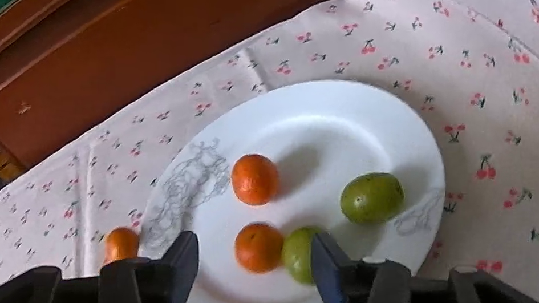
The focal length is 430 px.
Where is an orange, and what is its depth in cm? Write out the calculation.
Pixel: (255, 176)
Edge pixels: (253, 154), (257, 204)
Size in pixels = sqrt((257 - 253)^2 + (204 - 154)^2) = 50 px
Physical size: about 3.1 cm
Depth = focal length * physical size / size in pixels = 430 * 3.1 / 50 = 26.7 cm
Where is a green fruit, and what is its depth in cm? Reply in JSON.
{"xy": [375, 197], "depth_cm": 21.5}
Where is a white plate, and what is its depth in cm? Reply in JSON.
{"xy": [328, 132], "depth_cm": 28.9}
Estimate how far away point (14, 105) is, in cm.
40.0
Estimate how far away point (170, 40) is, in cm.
40.0
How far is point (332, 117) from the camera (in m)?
0.29
